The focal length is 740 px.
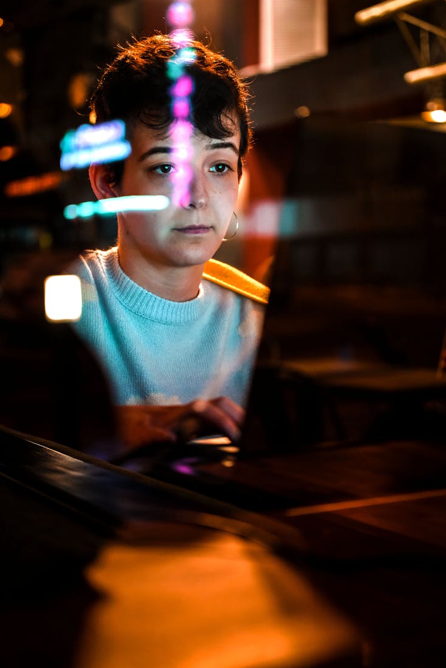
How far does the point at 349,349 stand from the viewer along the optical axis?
4610 mm

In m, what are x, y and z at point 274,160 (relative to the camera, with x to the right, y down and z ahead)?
(0.07, -0.24, 1.01)

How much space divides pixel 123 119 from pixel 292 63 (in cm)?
54

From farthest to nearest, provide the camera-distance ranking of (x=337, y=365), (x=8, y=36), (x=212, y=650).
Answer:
1. (x=337, y=365)
2. (x=8, y=36)
3. (x=212, y=650)

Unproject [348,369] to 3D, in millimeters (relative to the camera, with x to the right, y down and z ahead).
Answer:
(321, 90, 1899)

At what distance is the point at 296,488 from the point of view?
3.30 ft

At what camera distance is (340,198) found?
6603 millimetres

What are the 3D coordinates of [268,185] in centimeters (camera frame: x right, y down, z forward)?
(6, -21, 103)

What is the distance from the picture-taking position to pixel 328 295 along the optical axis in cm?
703

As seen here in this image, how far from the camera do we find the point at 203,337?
2.82ft

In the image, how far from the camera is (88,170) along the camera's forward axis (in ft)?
2.82

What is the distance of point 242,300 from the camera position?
890mm

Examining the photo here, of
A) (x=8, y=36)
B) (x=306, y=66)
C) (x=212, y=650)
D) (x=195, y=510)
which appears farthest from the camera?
(x=306, y=66)

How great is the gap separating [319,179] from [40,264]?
685cm

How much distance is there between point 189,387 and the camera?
876mm

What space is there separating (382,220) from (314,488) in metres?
6.03

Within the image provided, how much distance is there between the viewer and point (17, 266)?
1120 mm

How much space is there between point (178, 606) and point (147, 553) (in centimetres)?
9

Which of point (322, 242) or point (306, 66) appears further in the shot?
point (322, 242)

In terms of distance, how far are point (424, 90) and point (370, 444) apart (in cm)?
99

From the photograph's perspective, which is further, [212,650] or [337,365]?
[337,365]

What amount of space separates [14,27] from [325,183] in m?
6.93

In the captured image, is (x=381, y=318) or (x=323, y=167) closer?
(x=381, y=318)
